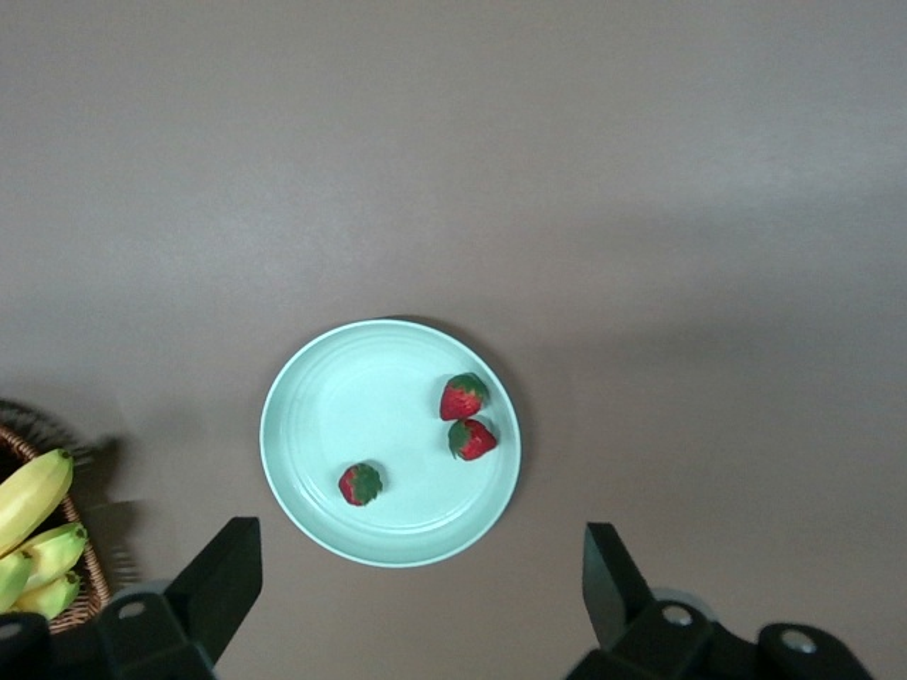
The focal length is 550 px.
**is the mint-green plate over 10 in wide
[A] Yes
[B] No**
B

**Give your best guess for how wide the strawberry @ (464,397) is.
[A] 2.1 in
[B] 1.3 in**
B

**What's the distance to the strawberry @ (464,397) from the camera position?
[A] 15.6 in
[B] 8.7 in**
A

**What's the z-distance of the mint-green plate from the camera?
[A] 24.7 in
[B] 11.5 in
[C] 16.9 in**
C

**Q: distance between the strawberry @ (464,397) and the wicker basket @ (17,452)?
[A] 6.9 in
[B] 13.9 in**
B

